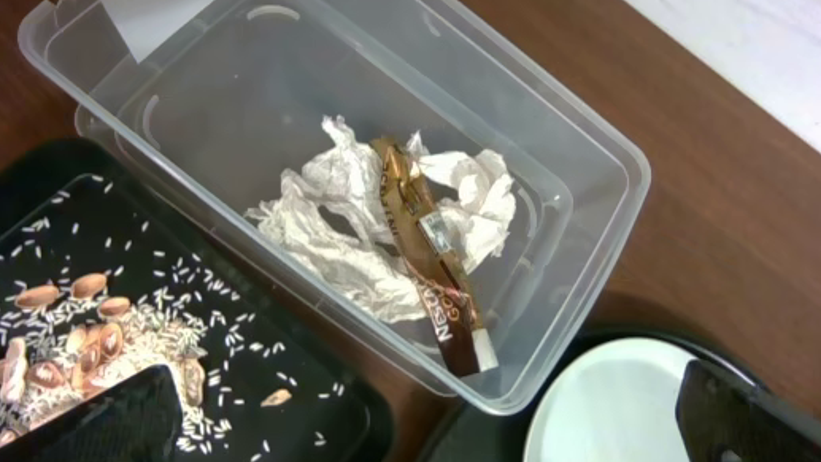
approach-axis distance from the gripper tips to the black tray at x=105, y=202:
0.227 meters
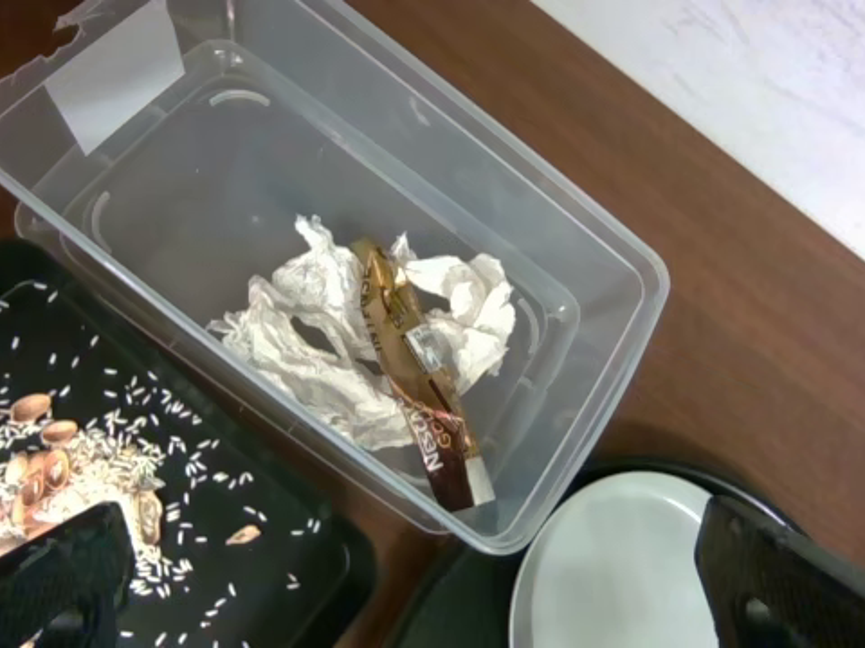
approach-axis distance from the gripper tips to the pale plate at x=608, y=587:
0.186 meters
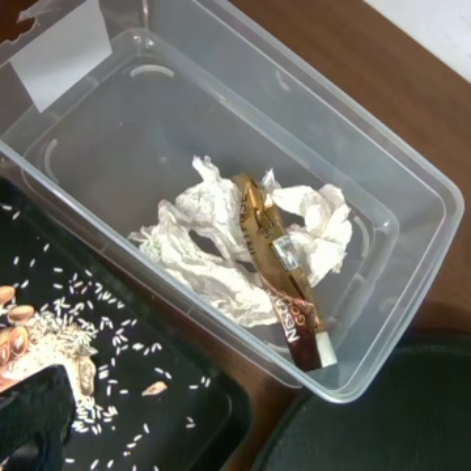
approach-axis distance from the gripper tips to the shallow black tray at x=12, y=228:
0.228 meters
